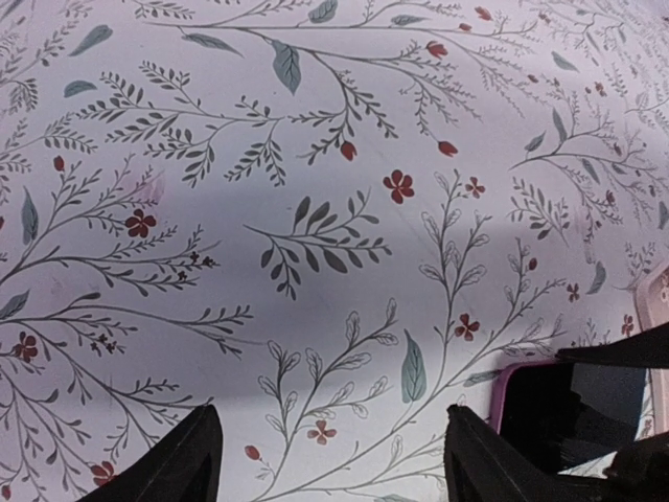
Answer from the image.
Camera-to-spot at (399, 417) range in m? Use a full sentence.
The estimated depth of the spot at (399, 417) from the camera is 0.154 m.

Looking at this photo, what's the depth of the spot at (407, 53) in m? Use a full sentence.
Seen from the camera, the spot at (407, 53) lies at a depth of 0.195 m.

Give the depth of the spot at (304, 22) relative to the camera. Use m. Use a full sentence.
The picture puts the spot at (304, 22) at a depth of 0.187 m.

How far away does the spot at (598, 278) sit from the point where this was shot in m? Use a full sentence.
From where the picture was taken, the spot at (598, 278) is about 0.190 m away.

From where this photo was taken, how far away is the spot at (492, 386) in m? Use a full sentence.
From where the picture was taken, the spot at (492, 386) is about 0.164 m away.

